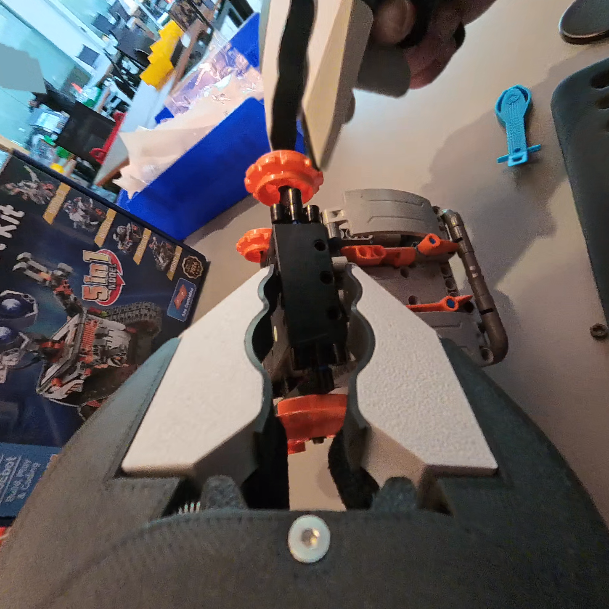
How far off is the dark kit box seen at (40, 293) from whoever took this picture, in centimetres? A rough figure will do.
33 centimetres
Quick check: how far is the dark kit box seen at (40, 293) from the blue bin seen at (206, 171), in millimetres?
234 millimetres
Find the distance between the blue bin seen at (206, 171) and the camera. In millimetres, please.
442 millimetres
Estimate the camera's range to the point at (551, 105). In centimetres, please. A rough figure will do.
25 centimetres
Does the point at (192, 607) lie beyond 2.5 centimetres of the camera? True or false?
True
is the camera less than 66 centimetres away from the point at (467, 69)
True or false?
True
